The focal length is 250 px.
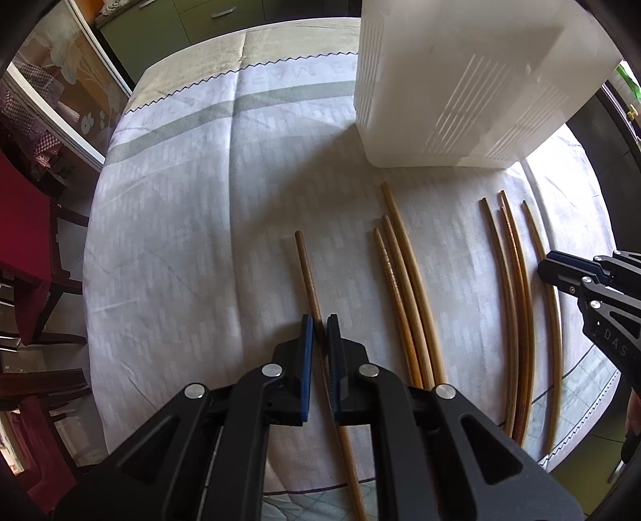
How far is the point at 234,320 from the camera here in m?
0.13

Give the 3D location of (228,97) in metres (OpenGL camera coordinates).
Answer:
(-0.077, 0.141, -0.166)

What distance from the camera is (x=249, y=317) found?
0.13 metres

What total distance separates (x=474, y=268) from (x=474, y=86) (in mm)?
106

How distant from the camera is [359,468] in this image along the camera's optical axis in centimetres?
11.0

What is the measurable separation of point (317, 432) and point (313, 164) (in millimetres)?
162

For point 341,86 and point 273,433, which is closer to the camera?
point 273,433

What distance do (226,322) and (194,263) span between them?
42 mm

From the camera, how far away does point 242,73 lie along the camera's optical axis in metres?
0.17

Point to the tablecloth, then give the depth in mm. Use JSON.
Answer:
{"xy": [192, 225], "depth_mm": 142}

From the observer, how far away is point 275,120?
15.8 cm

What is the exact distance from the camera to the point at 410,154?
13.0 cm

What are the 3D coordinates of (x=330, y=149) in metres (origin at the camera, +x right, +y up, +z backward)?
(0.008, 0.075, -0.151)

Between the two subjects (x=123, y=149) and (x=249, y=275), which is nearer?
(x=249, y=275)

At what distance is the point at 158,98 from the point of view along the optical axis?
0.17m

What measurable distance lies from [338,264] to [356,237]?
0.061 feet

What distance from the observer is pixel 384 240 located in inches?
5.41

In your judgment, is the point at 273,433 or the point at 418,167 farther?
the point at 418,167
